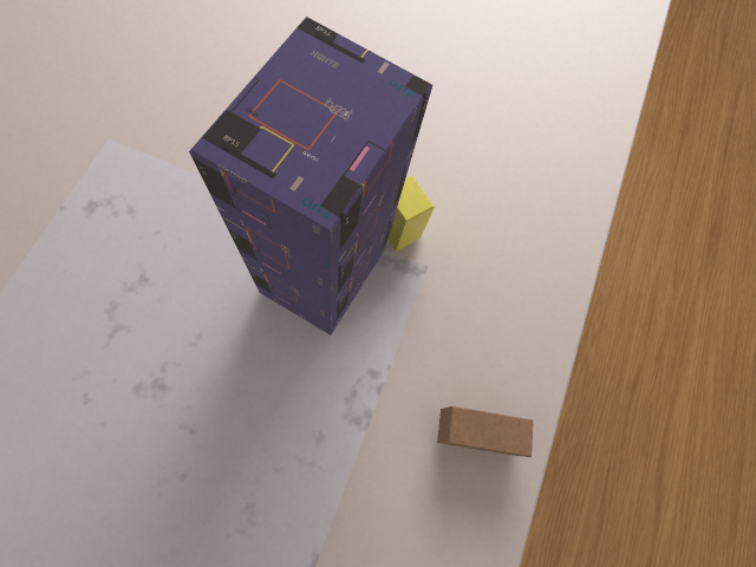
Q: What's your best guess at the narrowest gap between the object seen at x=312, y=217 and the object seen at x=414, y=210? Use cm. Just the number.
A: 0.6
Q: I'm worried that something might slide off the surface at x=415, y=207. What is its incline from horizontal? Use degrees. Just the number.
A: 1
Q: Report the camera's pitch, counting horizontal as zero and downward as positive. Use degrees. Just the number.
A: 71
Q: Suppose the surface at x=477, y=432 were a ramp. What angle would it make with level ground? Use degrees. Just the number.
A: 0
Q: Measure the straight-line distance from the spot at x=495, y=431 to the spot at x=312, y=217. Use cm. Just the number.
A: 18.9
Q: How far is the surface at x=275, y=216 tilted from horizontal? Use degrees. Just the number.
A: 90
